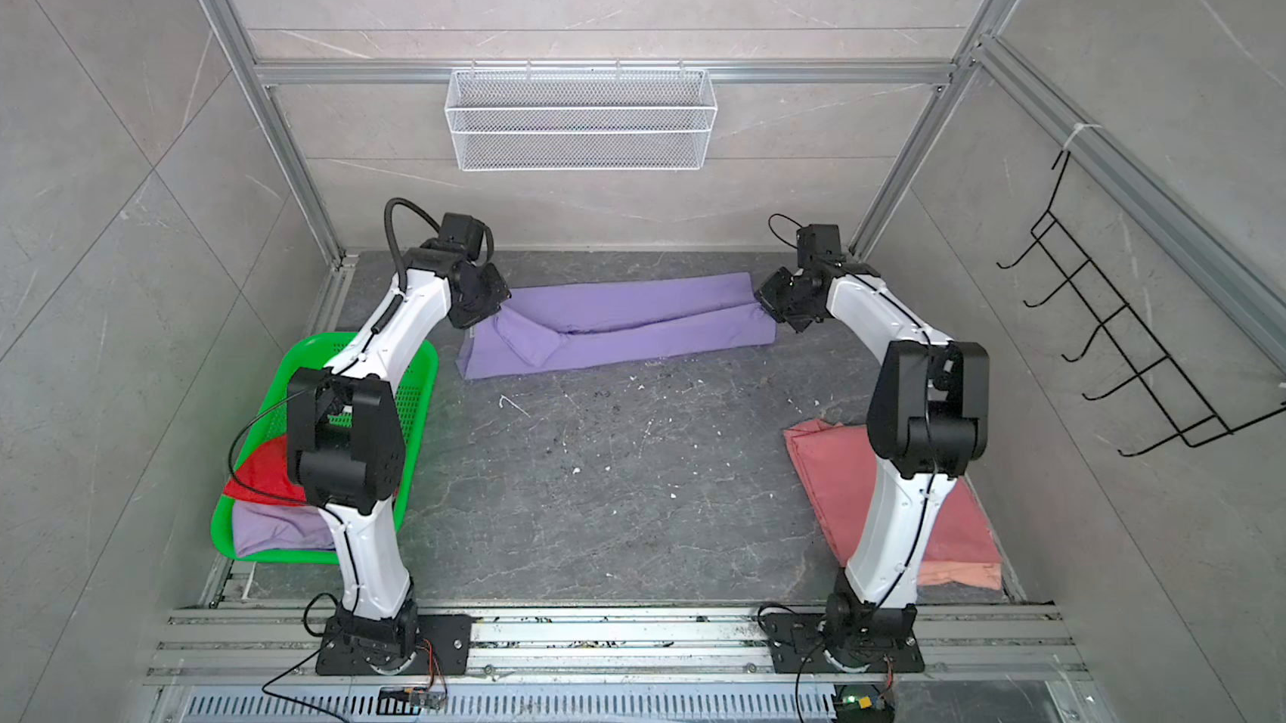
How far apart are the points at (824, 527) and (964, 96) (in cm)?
76.3
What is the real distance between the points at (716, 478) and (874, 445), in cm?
34.4
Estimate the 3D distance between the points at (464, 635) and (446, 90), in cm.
80.2
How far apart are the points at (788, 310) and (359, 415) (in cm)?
67.0
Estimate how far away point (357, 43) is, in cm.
90.6
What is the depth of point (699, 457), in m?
0.929
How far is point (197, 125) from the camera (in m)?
0.822
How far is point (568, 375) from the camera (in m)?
1.027
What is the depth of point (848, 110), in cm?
100.8
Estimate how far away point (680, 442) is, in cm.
94.4
